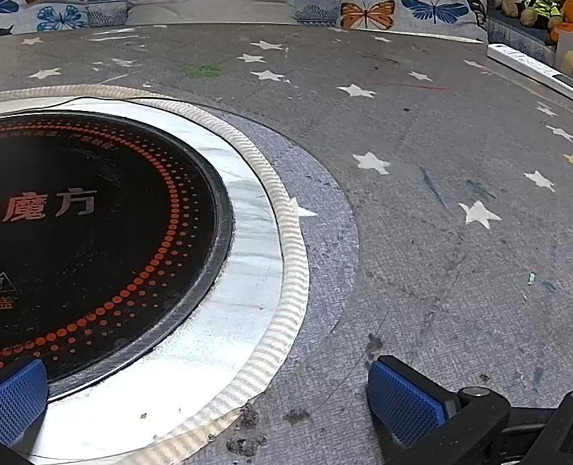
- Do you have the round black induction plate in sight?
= Yes
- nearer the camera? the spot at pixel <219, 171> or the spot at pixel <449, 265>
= spot at pixel <449, 265>
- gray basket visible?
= No
